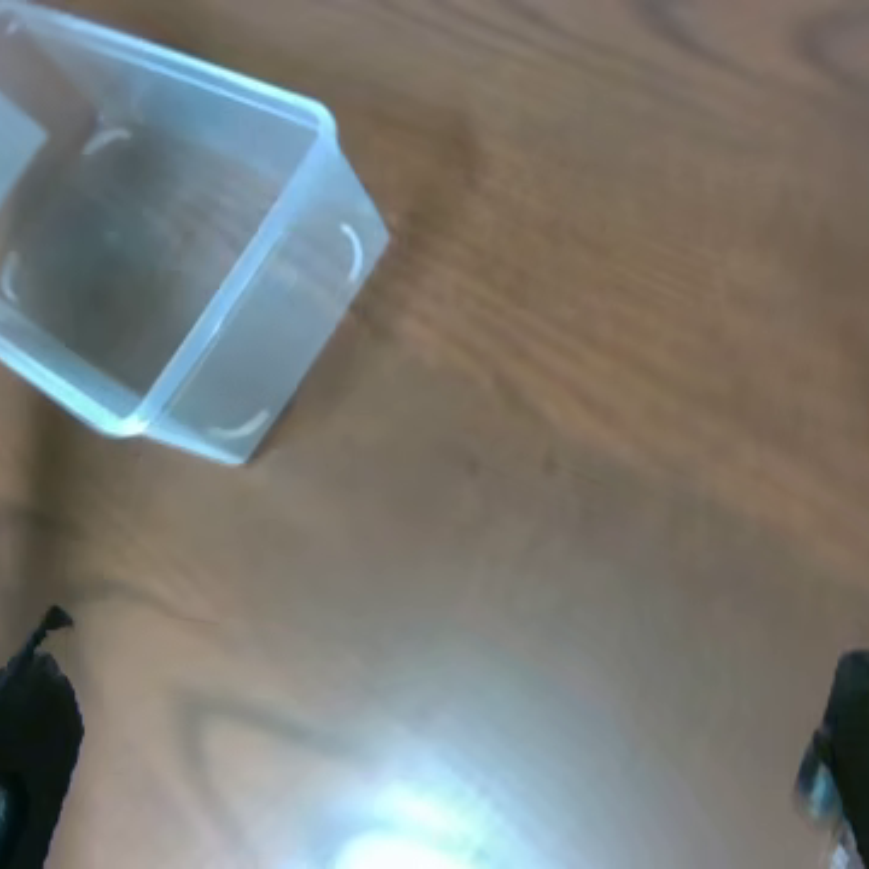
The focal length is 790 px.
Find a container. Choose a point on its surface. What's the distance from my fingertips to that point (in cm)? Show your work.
Where the fingertips would meet: pixel (442, 719), depth ≈ 9.5 cm
Container: pixel (105, 196), depth ≈ 54.9 cm
Ahead = object depth − fingertip depth = 54.9 − 9.5 = 45.4 cm
Right of the fingertips ≈ -23.9 cm
Down from the fingertips ≈ -20.0 cm
Distance = √(ahead² + right² + down²) = √(45.4² + (-23.9)² + (-20.0)²) = 55.1 cm
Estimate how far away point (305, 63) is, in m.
0.520
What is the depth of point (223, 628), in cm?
41.2
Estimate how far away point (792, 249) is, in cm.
36.8
